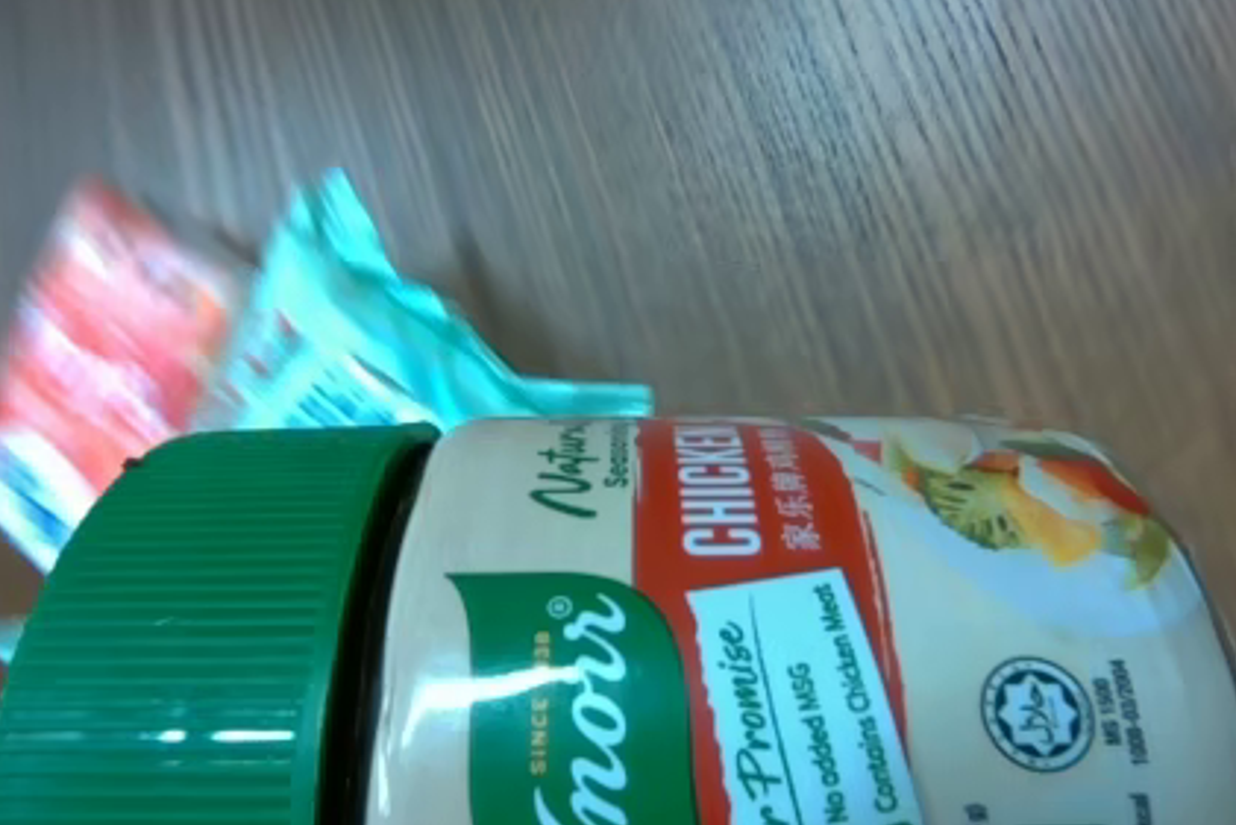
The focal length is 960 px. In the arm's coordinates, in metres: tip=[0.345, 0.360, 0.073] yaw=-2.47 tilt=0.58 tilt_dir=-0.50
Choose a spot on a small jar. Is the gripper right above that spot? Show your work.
Small jar: at (670, 676)
Spot straight below the gripper: (655, 760)
Error right in the picture ≈ 0.010 m
Error up in the picture ≈ 0.015 m
Picture right, in the arm's axes = (cos(yaw), sin(yaw)) = (cos(-2.47), sin(-2.47)) = (-0.783, -0.622)
Picture up, in the arm's axes = (-sin(yaw), cos(yaw)) = (0.622, -0.783)
Move = error right * picture right + error up * picture up = 0.010 * (-0.783, -0.622) + 0.015 * (0.622, -0.783) = (0.001, -0.018) m
Target = tip + move = (0.345, 0.360) + (0.001, -0.018) = (0.346, 0.342) m
Distance to move = sqrt(0.001^2 + (-0.018)^2) = 0.018 m
Lined up (within 0.02 m)? 0.018 < 0.02, so yes
